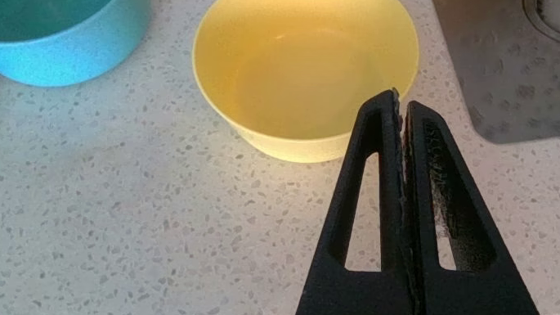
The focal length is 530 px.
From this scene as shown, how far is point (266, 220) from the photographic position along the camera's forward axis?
0.287 m

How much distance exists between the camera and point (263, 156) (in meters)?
0.305

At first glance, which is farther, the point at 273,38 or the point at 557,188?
the point at 273,38

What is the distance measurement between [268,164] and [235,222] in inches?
1.47

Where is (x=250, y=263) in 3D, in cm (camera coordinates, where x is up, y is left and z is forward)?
(-5.4, 1.4, 27.7)

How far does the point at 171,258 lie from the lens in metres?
0.283

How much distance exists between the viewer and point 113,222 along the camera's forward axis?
0.296 meters

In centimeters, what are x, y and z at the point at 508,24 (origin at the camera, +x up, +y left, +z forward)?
(15.4, -26.3, 58.1)

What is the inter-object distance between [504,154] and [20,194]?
271 mm

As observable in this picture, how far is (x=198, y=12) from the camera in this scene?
360mm

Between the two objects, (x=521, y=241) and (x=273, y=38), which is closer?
(x=521, y=241)

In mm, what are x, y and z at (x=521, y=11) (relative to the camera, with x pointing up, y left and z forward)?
(172, -284, 589)

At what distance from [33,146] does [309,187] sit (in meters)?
0.162

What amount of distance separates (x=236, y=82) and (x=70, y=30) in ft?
0.308

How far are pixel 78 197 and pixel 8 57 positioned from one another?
86mm

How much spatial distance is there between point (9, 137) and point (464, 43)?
0.455 m

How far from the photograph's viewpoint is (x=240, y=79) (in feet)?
1.076

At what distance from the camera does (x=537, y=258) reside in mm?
262

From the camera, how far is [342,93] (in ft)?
1.027

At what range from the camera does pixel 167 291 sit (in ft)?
0.904

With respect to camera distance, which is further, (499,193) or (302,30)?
(302,30)
